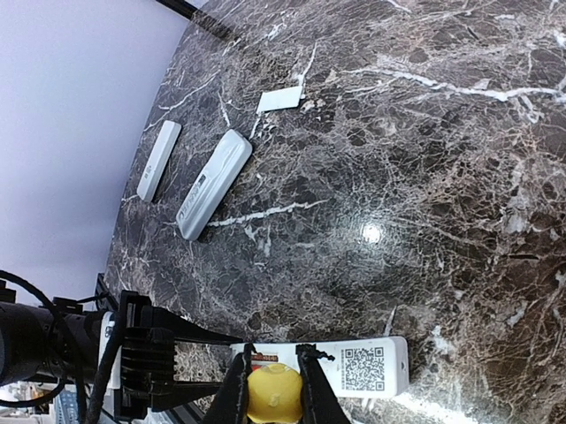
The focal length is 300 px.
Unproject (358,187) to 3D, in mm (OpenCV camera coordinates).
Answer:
(61, -18, 213)

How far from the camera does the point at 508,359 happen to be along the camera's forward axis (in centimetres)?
11.5

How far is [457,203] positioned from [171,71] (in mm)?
647

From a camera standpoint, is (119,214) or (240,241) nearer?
(240,241)

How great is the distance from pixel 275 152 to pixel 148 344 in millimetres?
207

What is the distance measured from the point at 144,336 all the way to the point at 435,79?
24.7 centimetres

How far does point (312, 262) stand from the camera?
226mm

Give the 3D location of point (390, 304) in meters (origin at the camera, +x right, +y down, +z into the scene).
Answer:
(0.073, 0.058, 0.175)

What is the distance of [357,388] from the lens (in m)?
0.152

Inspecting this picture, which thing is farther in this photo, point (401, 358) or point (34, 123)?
point (34, 123)

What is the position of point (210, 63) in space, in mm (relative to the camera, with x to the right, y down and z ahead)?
(-109, -252, 460)

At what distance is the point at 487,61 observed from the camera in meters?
0.156

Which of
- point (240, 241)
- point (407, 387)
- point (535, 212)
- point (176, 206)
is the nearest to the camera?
point (535, 212)

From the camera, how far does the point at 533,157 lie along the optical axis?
129 mm

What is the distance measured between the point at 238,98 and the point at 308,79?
11.4cm

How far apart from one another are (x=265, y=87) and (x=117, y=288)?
17.90 inches

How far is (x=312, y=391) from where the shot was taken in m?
0.069

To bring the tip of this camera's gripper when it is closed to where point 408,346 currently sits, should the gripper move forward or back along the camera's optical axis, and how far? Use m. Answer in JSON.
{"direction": "forward", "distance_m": 0.065}

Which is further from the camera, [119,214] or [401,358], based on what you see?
[119,214]

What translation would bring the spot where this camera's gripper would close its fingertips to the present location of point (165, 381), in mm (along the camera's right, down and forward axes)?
(-54, 31, 33)

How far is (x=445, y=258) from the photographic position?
0.158m

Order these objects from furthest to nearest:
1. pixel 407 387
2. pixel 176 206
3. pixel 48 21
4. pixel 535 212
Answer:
pixel 48 21 → pixel 176 206 → pixel 407 387 → pixel 535 212

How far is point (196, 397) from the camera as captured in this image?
0.193 m

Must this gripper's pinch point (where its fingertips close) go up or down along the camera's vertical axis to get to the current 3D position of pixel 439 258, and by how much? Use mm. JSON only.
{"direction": "up", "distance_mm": 25}

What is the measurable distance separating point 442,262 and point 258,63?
0.314 m

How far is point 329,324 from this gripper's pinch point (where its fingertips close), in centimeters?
11.8

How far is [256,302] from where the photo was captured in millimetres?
256
